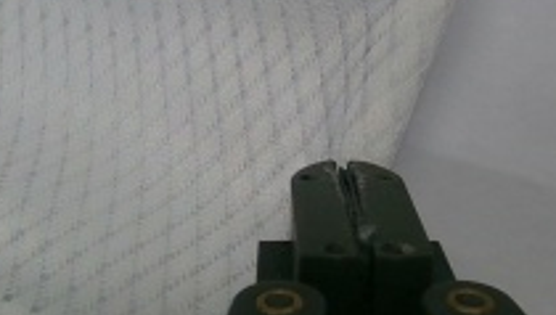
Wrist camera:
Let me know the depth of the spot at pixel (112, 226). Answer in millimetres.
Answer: Its depth is about 135 mm.
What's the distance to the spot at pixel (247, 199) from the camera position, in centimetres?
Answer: Its depth is about 13.0 cm.
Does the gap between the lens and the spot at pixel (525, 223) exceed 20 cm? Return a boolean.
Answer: false
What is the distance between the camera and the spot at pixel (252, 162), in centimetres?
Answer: Looks like 13.5 cm.
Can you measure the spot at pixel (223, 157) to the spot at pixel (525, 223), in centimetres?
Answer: Estimated: 7.1 cm.
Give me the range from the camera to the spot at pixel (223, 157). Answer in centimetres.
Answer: Looks like 13.9 cm.
